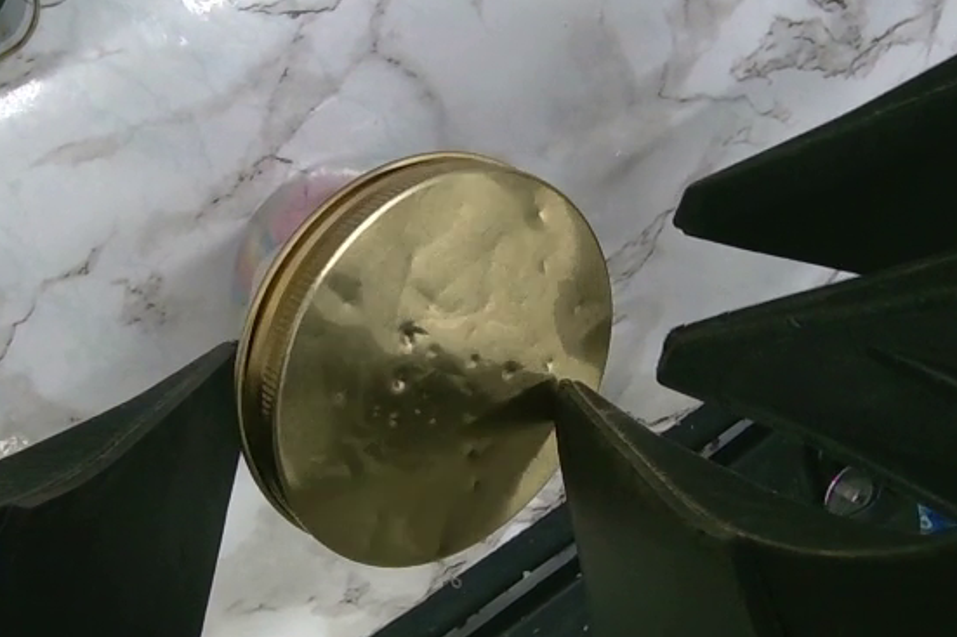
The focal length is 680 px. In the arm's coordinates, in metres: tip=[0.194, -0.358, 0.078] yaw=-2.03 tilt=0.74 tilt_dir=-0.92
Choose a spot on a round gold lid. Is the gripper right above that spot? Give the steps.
Round gold lid: pixel (419, 318)
Going straight down, the gripper lands at: (400, 399)
Error right in the picture: about -0.004 m
Error up in the picture: about 0.024 m
Picture right, in the arm's axes = (cos(yaw), sin(yaw)) = (cos(-2.03), sin(-2.03)) = (-0.443, -0.896)
Picture up, in the arm's axes = (-sin(yaw), cos(yaw)) = (0.896, -0.443)
Move = error right * picture right + error up * picture up = -0.004 * (-0.443, -0.896) + 0.024 * (0.896, -0.443) = (0.023, -0.007) m
Goal = tip + move = (0.194, -0.358) + (0.023, -0.007) = (0.217, -0.365) m
Distance to move = sqrt(0.023^2 + (-0.007)^2) = 0.024 m
Lined up (within 0.02 m)? 0.024 >= 0.02, so no
